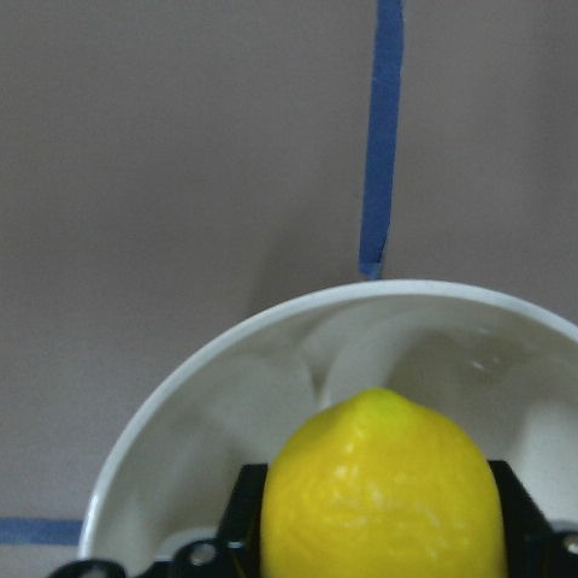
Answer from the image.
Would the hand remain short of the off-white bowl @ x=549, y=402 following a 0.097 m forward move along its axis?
nope

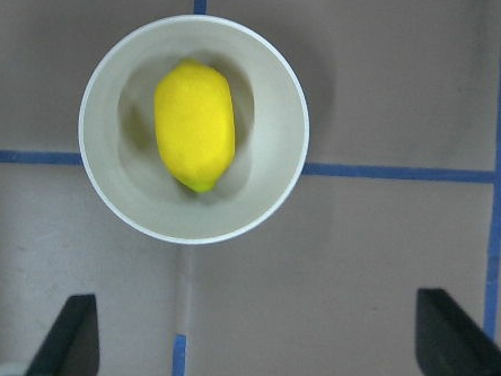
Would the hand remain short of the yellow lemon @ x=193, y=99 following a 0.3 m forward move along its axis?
nope

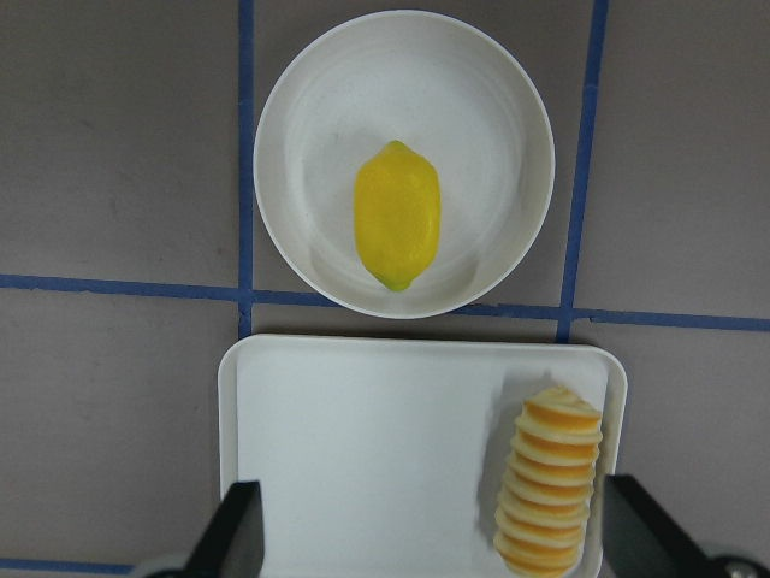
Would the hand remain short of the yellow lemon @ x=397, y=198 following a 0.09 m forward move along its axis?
yep

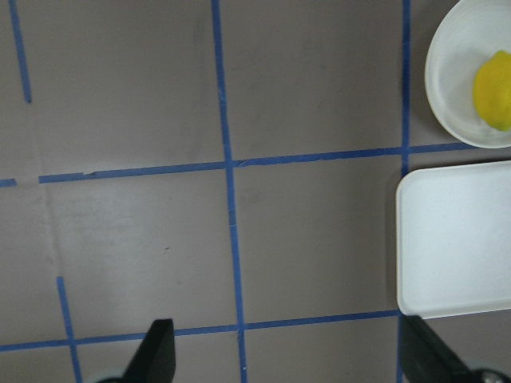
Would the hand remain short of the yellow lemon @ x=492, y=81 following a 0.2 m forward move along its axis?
yep

